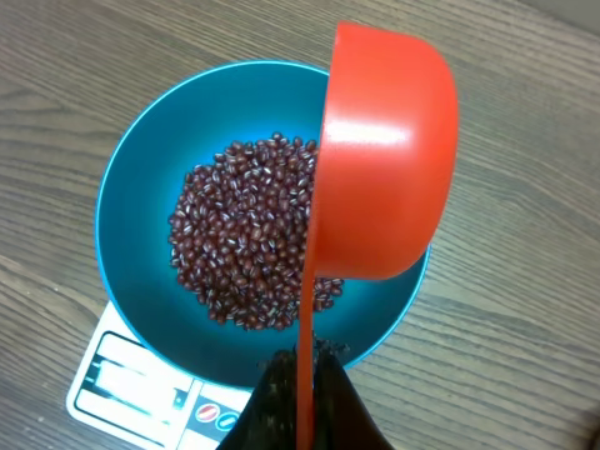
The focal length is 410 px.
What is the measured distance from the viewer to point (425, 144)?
0.09 meters

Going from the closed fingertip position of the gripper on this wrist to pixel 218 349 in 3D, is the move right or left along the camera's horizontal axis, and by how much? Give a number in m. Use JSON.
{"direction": "left", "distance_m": 0.047}

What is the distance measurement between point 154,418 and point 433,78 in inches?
10.45

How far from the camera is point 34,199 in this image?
0.999ft

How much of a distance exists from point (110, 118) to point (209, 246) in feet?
0.49

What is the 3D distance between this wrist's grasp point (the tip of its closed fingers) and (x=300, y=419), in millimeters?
30

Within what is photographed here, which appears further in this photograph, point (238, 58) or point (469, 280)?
point (238, 58)

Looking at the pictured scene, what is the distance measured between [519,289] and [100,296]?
12.10 inches

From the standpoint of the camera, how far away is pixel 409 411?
0.28 metres

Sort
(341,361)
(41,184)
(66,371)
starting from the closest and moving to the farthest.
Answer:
1. (341,361)
2. (66,371)
3. (41,184)

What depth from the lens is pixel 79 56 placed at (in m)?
0.32

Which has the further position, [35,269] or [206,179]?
[35,269]

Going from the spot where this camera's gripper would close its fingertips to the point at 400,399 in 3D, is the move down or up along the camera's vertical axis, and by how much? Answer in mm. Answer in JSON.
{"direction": "down", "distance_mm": 89}

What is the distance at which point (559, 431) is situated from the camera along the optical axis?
0.28m

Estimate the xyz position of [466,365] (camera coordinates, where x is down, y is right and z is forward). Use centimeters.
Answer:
(10.2, 12.1, 28.9)

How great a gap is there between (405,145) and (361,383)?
234mm

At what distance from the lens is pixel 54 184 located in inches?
12.06

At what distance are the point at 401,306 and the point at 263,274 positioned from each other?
0.09 metres

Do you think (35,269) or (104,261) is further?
(35,269)

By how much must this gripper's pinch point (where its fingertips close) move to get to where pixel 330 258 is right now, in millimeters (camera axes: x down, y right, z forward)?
(-26, 5, 9)

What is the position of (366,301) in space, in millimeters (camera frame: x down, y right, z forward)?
(45, 39, 235)

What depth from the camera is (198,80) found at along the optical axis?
21.2 centimetres

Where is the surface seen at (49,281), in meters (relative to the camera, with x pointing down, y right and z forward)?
(0.041, -0.179, 0.295)

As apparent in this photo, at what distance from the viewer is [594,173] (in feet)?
1.03

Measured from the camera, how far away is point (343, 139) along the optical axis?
3.62 inches

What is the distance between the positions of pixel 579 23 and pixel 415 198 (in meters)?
0.36

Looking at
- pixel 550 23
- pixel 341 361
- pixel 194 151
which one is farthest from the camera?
pixel 550 23
